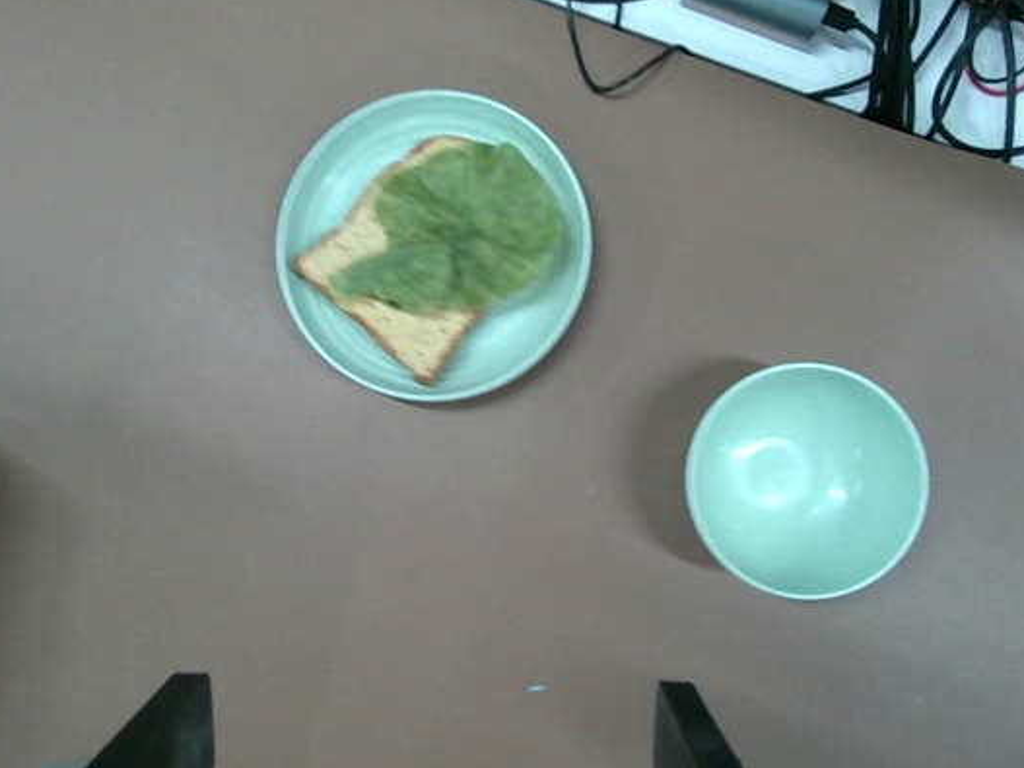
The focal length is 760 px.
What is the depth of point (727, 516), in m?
0.463
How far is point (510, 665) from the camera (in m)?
0.487
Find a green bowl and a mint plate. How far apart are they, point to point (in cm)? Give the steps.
Green bowl: at (807, 481), depth ≈ 46.6 cm
Mint plate: at (321, 310), depth ≈ 49.0 cm
Gap across the image ≈ 32.6 cm
Depth gap = 49.0 - 46.6 = 2.4 cm
Total distance = √(gap across the image² + depth gap²) = √(32.6² + 2.4²) = 32.7 cm
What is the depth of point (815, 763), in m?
0.472
